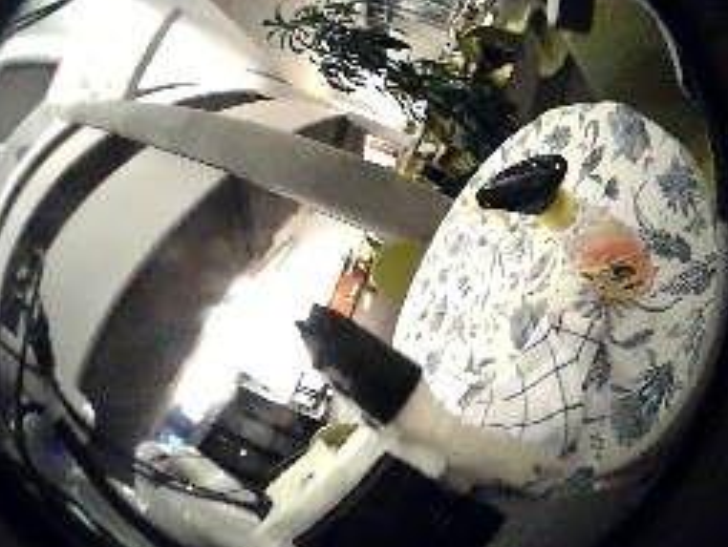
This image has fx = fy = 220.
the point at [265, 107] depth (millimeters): 2786
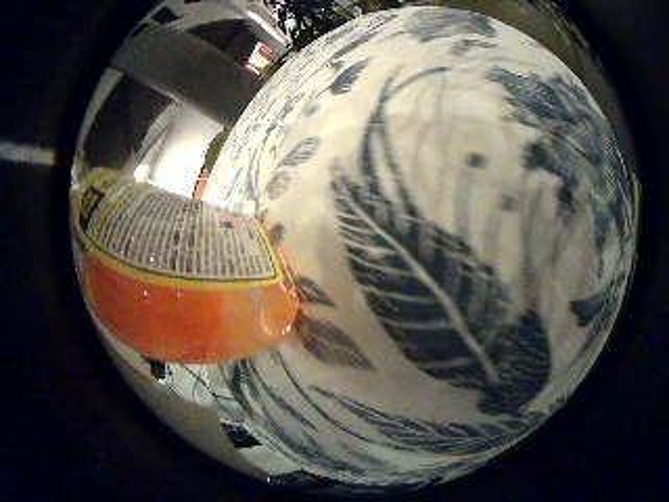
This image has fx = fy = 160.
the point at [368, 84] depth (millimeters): 70
